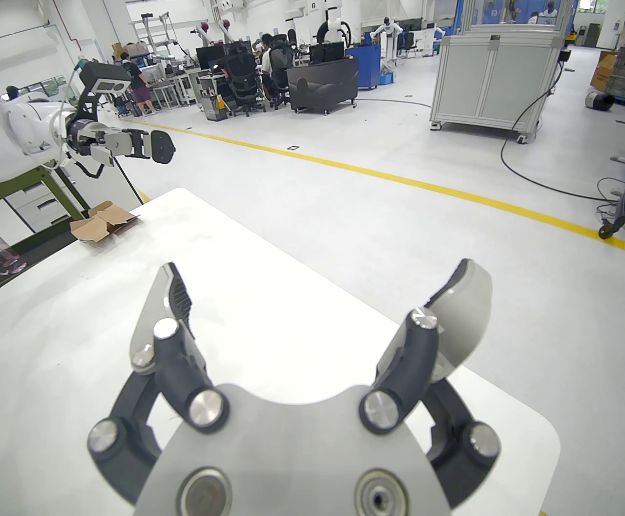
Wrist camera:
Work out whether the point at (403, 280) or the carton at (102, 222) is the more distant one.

point at (403, 280)

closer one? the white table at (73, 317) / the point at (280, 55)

white table at (73, 317)

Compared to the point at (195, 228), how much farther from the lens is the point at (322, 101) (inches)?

96.5

